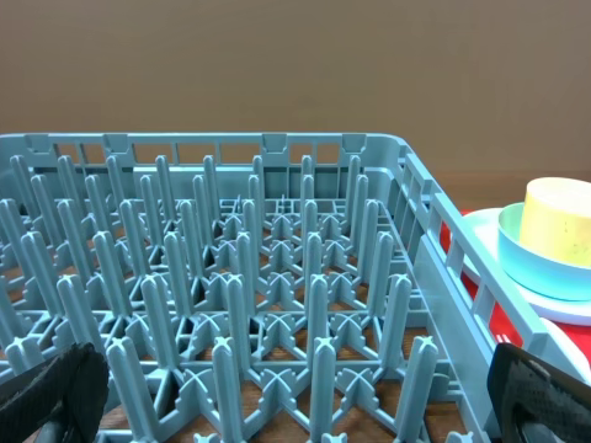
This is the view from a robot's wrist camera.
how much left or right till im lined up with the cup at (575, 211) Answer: 23.3 centimetres right
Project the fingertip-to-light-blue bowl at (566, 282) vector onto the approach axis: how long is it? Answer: 21.6 centimetres
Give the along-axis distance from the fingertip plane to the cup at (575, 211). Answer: 23.3 centimetres
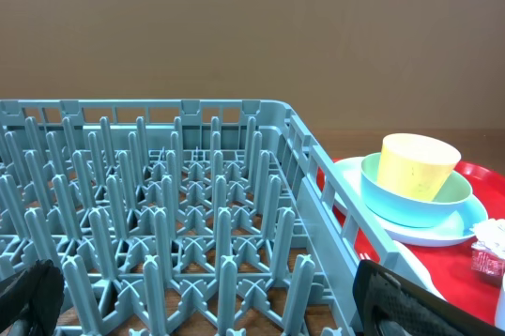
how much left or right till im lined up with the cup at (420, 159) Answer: 23.3 centimetres right
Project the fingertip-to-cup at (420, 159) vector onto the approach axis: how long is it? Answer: 23.2 centimetres
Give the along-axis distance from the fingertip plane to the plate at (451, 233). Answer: 20.6 centimetres
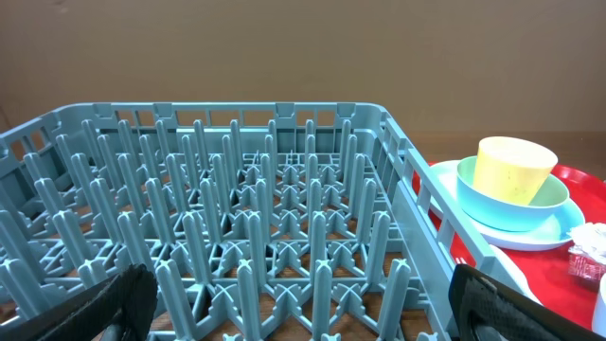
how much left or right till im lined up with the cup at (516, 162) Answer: 23.3 centimetres right
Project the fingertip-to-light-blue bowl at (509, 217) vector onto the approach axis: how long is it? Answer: 21.6 centimetres
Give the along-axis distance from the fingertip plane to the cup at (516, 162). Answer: 23.2 centimetres
